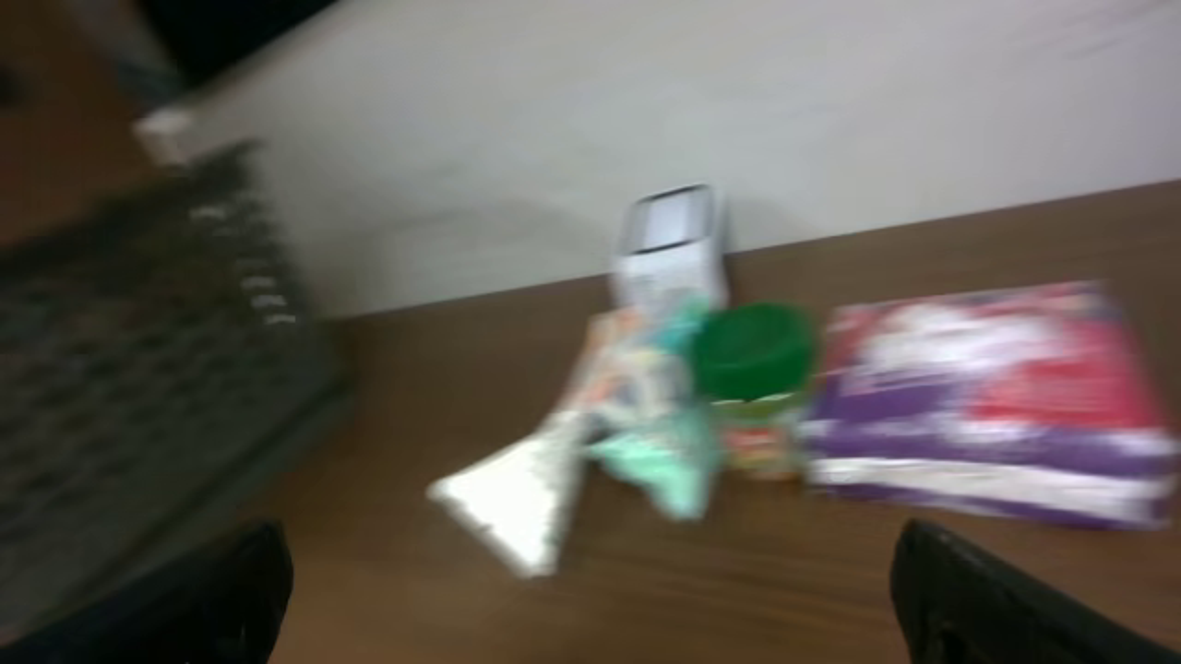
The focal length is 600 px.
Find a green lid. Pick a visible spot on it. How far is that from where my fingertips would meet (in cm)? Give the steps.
Where the fingertips would meet: at (583, 549), depth: about 9.5 cm
Green lid: at (751, 356), depth: about 30.6 cm
Forward = object depth - fingertip depth = 30.6 - 9.5 = 21.1 cm
Right of the fingertips: about 8.5 cm
Down from the fingertips: about -2.1 cm
Straight-line distance = sqrt(forward^2 + right^2 + down^2) = sqrt(21.1^2 + 8.5^2 + (-2.1)^2) = 22.8 cm
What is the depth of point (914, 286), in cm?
46.5
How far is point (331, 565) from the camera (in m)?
0.423
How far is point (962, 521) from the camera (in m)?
0.277
